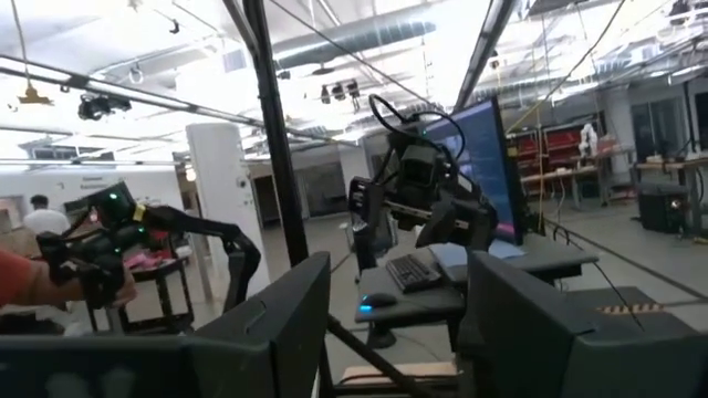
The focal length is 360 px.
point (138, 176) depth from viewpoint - 4.88 m
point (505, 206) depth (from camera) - 1.08 m
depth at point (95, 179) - 4.69 m
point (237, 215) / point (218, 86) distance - 1.62 m
